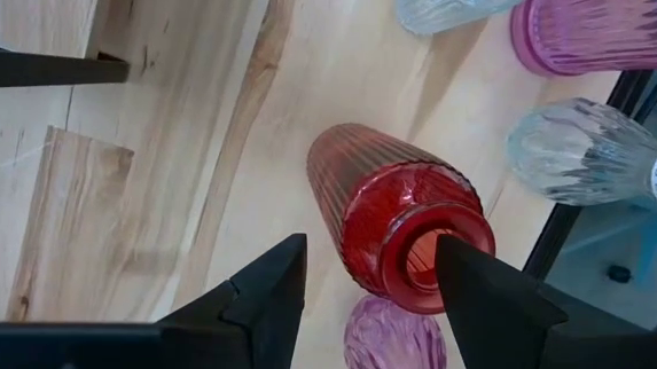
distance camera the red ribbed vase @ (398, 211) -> It's roughly 4.4 in from the lens.
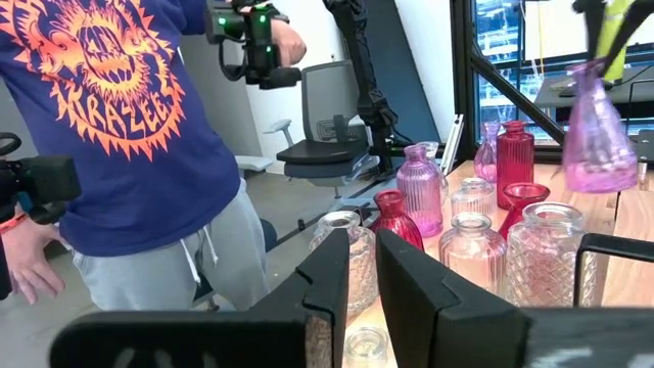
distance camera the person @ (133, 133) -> It's roughly 19.4 in from the lens.
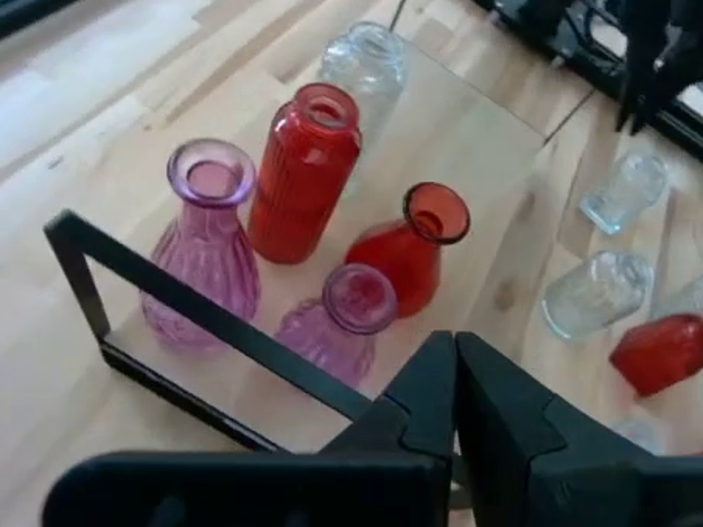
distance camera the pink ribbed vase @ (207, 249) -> It's roughly 9.8 in from the lens.
